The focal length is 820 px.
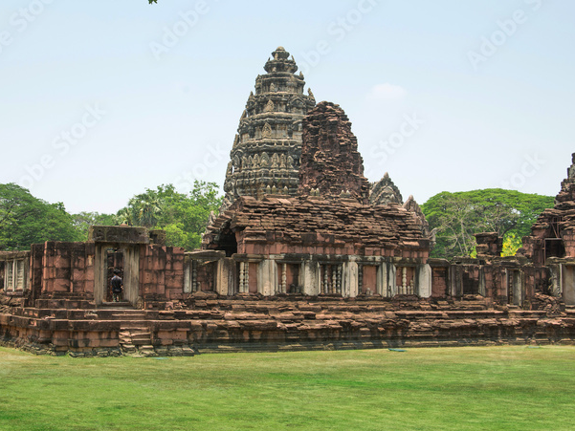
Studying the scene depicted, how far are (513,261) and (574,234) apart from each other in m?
6.14

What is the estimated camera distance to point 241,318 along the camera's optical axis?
19224 mm

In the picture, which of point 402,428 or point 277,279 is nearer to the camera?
point 402,428

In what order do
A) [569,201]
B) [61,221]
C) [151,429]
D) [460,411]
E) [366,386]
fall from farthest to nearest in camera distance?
[61,221] > [569,201] > [366,386] > [460,411] > [151,429]

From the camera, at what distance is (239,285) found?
21128 millimetres

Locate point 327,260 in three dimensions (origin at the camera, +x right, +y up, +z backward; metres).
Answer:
(1.08, -1.21, -22.21)

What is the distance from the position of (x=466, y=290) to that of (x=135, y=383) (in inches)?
638

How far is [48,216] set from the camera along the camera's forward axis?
202 feet

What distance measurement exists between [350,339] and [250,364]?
590cm

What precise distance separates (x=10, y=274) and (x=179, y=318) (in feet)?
18.2

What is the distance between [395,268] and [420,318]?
5.93 ft

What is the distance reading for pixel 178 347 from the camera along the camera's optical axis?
16956mm

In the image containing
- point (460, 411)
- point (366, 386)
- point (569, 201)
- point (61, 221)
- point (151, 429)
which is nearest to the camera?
point (151, 429)

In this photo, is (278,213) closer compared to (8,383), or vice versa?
(8,383)

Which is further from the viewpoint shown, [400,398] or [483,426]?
[400,398]

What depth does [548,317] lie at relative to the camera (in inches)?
997

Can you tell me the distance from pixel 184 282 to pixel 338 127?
36.8 ft

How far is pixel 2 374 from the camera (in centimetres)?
1215

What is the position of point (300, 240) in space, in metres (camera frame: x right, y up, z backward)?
(0.35, -0.66, -21.75)

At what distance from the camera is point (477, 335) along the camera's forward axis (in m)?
23.1

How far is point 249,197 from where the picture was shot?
2216cm

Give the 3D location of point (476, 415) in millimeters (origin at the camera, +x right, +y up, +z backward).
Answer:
(2137, -2258, -9405)

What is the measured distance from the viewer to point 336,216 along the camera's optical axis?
22.7 metres
